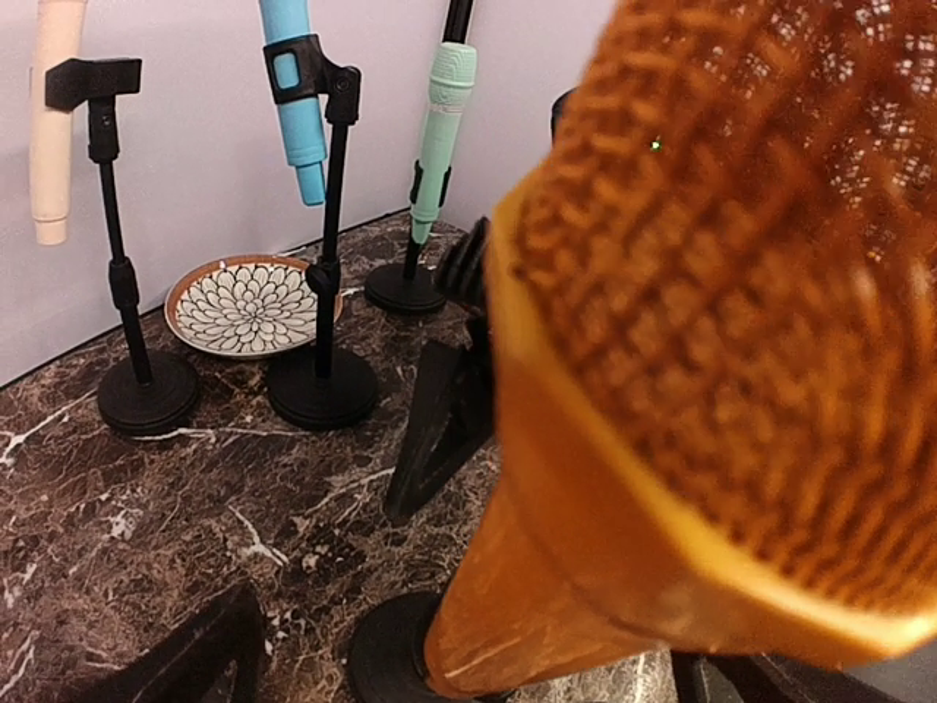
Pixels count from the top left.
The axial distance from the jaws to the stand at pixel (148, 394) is 299 millimeters.
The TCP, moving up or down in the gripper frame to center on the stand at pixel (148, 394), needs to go 116 millimeters down.
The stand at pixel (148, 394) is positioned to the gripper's left.
